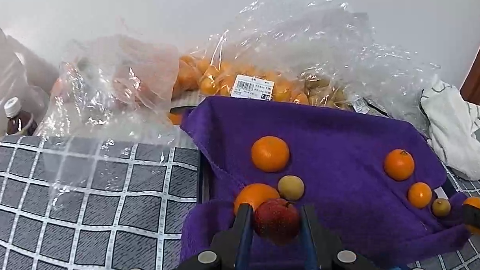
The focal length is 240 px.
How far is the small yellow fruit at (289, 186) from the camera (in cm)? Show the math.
Physical size ≈ 2.6 cm
Endpoints: (277, 185), (303, 189)
Size in pixels = √((303 − 277)² + (189 − 185)²) = 26 px
Distance = focal length × physical size / size in pixels = 240 × 2.6 / 26 = 24.0 cm
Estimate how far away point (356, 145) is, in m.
0.329
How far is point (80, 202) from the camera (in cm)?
17.0
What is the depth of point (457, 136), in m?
0.344
